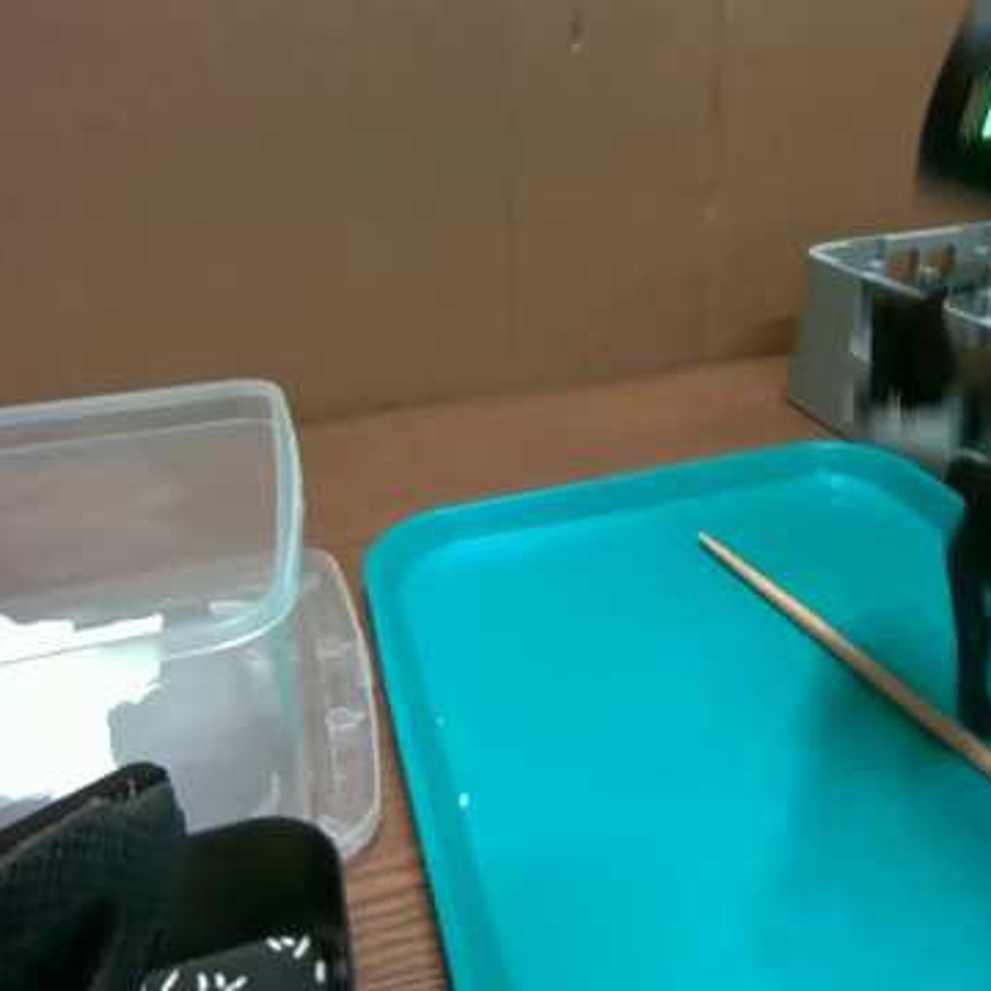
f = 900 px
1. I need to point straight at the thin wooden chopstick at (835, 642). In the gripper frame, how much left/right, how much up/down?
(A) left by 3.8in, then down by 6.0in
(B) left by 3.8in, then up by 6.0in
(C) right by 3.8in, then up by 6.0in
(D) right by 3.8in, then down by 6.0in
(D)
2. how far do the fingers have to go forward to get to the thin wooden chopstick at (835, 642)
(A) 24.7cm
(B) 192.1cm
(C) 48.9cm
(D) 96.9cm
(A)
